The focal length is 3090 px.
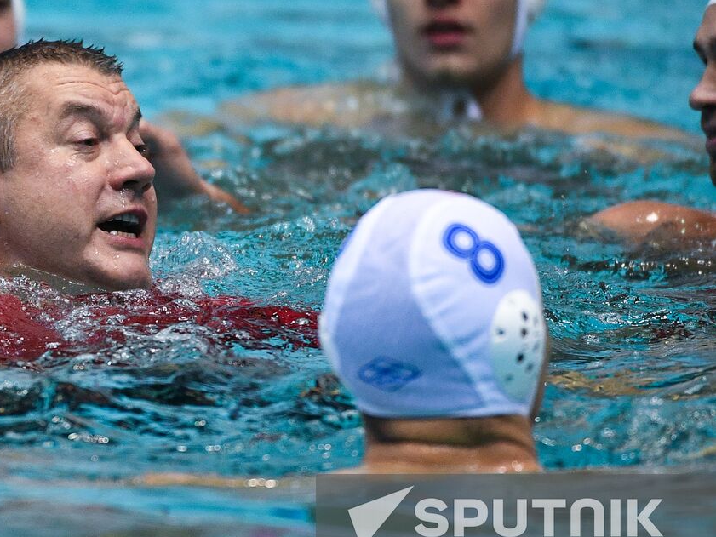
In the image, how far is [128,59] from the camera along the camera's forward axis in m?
18.4

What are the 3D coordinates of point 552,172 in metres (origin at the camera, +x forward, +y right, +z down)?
(13.12, 0.82, -0.41)

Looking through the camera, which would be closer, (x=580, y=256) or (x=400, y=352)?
(x=400, y=352)

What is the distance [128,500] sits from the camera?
6505 millimetres

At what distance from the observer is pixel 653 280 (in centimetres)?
999

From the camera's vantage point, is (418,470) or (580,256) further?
(580,256)

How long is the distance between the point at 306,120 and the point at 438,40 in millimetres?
939

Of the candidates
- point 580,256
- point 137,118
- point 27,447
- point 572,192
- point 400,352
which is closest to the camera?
point 400,352

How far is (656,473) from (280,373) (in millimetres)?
1364

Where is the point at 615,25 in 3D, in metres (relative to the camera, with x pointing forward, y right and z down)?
(20.26, 1.69, -1.59)

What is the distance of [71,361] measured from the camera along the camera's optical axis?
24.8 feet

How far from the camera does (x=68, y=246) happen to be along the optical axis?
816 centimetres

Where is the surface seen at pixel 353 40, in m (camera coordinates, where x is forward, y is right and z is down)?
(19.92, -0.03, -1.47)

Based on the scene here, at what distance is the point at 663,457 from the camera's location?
22.7 feet

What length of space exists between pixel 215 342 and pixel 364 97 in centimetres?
738

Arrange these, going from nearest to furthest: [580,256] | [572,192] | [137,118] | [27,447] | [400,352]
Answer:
[400,352], [27,447], [137,118], [580,256], [572,192]

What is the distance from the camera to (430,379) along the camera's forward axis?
5.89 meters

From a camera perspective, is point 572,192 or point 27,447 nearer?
point 27,447

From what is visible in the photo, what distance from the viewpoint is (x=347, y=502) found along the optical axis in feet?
20.3

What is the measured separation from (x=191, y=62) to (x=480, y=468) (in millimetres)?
12318

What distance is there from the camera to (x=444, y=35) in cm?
1422

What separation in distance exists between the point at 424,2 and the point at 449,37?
21cm

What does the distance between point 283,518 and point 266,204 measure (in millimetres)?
5787
